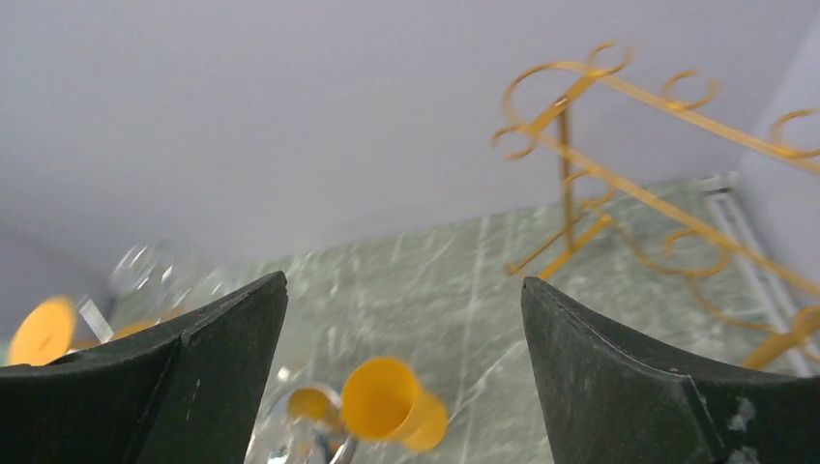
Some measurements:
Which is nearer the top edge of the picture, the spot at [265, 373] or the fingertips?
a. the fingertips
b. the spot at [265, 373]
a
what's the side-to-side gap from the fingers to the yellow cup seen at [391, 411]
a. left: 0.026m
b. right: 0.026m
a
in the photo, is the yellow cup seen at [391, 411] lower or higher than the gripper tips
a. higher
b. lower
b
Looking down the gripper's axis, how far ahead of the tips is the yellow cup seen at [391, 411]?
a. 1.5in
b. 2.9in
b
